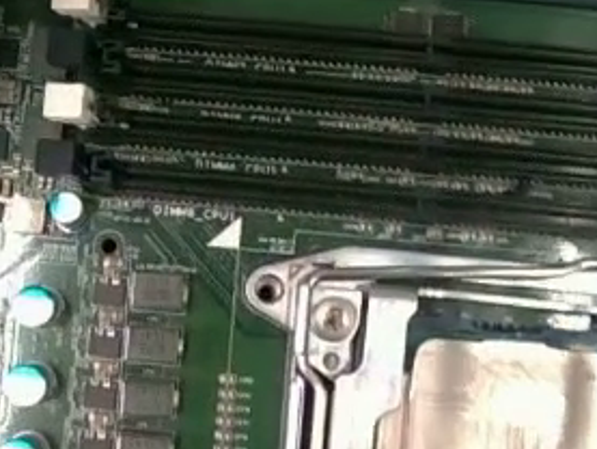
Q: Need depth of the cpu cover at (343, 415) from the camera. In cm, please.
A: Approx. 16.2 centimeters.
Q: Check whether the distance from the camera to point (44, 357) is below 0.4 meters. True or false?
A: True.
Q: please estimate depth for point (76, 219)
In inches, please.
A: Approx. 6.3 inches.
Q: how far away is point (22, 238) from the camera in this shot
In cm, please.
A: Approx. 16.5 centimeters.
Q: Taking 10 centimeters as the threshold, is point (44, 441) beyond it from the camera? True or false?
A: True.
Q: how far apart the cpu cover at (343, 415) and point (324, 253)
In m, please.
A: Approx. 0.032 meters.
